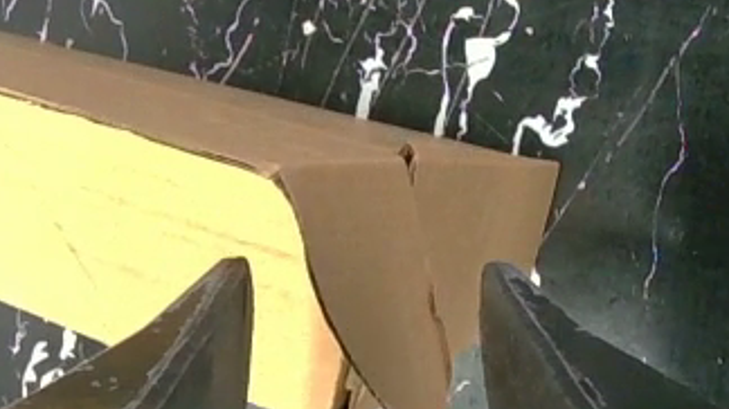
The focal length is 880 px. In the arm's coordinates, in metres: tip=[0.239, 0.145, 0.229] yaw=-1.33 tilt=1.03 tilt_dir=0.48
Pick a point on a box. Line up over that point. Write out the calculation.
Box: pixel (66, 183)
Where the gripper would land: (570, 265)
Error right in the picture ≈ -0.085 m
Error up in the picture ≈ 0.021 m
Picture right, in the arm's axes = (cos(yaw), sin(yaw)) = (cos(-1.33), sin(-1.33)) = (0.238, -0.971)
Picture up, in the arm's axes = (-sin(yaw), cos(yaw)) = (0.971, 0.238)
Move = error right × picture right + error up × picture up = -0.085 × (0.238, -0.971) + 0.021 × (0.971, 0.238) = (0.000, 0.088) m
New position = tip + move = (0.239, 0.145) + (0.000, 0.088) = (0.239, 0.233) m
Length of the move = √(0.000² + 0.088²) = 0.088 m
Lined up before moving (within 0.02 m)? 0.088 ≥ 0.02, so no
